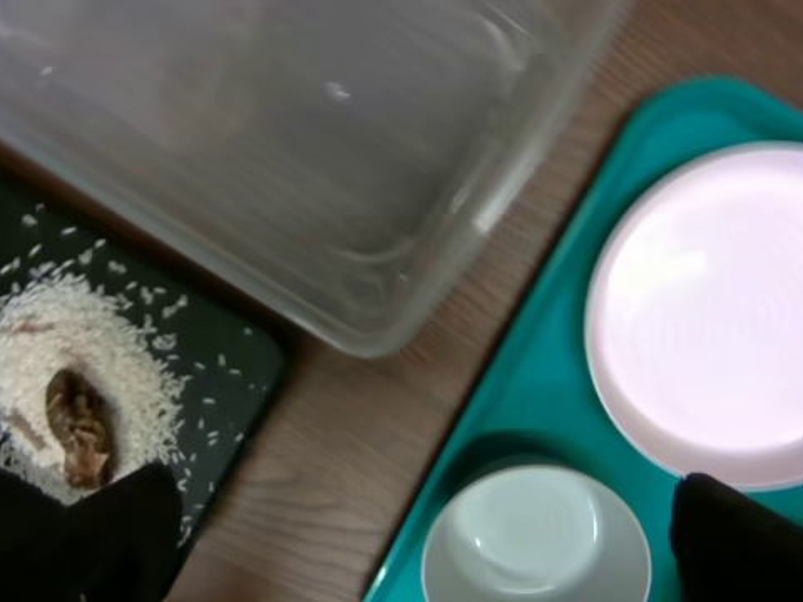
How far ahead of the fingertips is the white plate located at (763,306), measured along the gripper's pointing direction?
~20.0 centimetres
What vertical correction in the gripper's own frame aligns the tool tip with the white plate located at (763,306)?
6.3 centimetres down
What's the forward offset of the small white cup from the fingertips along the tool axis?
~16.0 centimetres
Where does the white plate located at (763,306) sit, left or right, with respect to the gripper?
Right
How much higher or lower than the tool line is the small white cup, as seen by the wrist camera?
19.8 centimetres down
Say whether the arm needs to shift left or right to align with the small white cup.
Right
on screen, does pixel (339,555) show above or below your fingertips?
Below
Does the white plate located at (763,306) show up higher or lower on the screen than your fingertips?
Higher
